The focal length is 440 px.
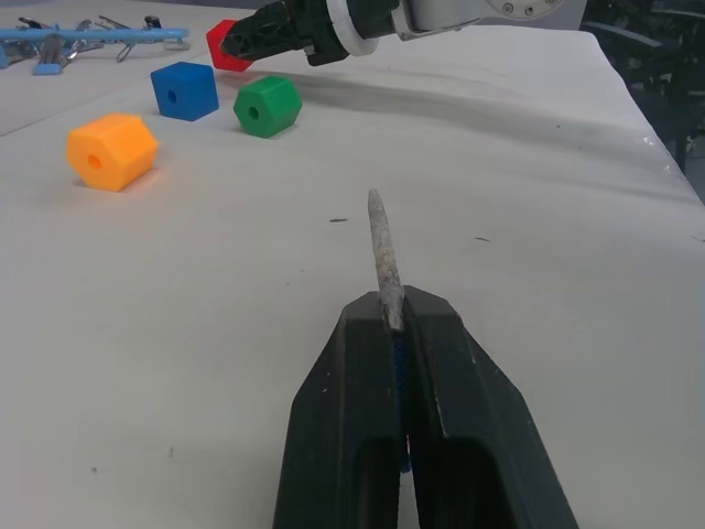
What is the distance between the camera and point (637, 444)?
11.2 centimetres

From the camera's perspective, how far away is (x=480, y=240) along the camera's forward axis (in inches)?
7.24

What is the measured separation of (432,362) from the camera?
0.068 m

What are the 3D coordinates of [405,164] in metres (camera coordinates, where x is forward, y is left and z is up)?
(0.241, -0.030, 0.054)

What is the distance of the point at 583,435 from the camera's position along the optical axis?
114 mm

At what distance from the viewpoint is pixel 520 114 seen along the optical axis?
309 mm

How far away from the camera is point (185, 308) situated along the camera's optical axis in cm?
15.1

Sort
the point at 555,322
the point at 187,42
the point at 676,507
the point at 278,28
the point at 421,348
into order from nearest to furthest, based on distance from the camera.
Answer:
1. the point at 421,348
2. the point at 676,507
3. the point at 555,322
4. the point at 278,28
5. the point at 187,42

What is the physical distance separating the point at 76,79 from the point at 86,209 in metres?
0.232

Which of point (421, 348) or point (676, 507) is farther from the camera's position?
point (676, 507)

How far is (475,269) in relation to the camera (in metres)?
0.169

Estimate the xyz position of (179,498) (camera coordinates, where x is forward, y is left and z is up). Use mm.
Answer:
(101, 41, -56)

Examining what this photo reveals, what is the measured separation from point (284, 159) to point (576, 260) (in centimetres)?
15.9

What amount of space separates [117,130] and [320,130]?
0.119 meters

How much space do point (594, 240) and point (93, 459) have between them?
0.639 ft

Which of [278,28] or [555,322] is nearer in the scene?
[555,322]

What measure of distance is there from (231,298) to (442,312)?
0.096m

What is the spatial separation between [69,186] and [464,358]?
226 mm

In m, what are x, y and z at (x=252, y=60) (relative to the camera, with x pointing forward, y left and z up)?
(0.332, 0.076, 0.155)

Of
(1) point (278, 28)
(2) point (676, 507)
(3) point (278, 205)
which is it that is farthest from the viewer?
(1) point (278, 28)

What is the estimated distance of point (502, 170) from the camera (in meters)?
0.237

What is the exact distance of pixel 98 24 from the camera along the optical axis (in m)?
0.511
